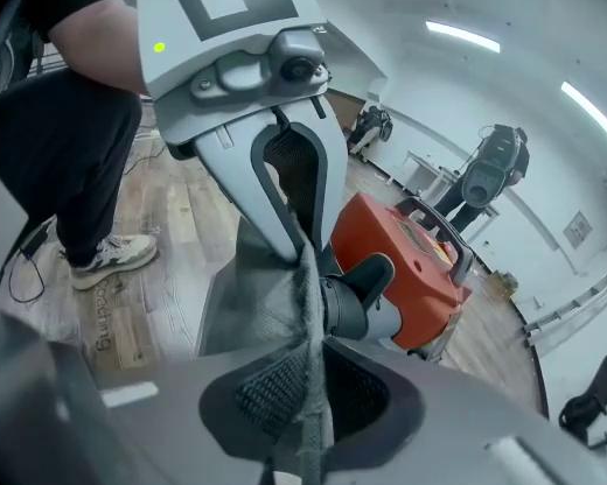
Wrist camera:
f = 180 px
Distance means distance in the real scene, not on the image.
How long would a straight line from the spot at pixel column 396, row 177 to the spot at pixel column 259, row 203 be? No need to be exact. approx. 173 in
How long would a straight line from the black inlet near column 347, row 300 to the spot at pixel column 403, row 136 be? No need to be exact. approx. 181 in
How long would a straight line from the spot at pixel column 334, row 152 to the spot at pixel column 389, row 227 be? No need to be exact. approx. 4 in
